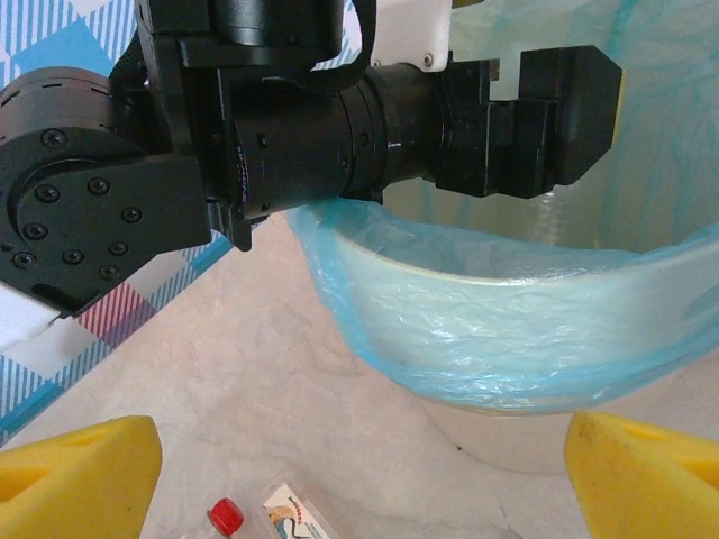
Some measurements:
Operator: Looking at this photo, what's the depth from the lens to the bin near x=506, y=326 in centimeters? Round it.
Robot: roughly 18 cm
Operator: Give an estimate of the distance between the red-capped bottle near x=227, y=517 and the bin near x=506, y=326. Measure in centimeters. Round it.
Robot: roughly 34 cm
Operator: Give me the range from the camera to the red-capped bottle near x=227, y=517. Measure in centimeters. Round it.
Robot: roughly 39 cm
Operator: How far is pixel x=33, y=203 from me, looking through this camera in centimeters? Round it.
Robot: roughly 13 cm
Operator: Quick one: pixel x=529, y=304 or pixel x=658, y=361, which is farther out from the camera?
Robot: pixel x=658, y=361
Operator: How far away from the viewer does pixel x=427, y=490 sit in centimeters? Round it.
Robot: roughly 40 cm
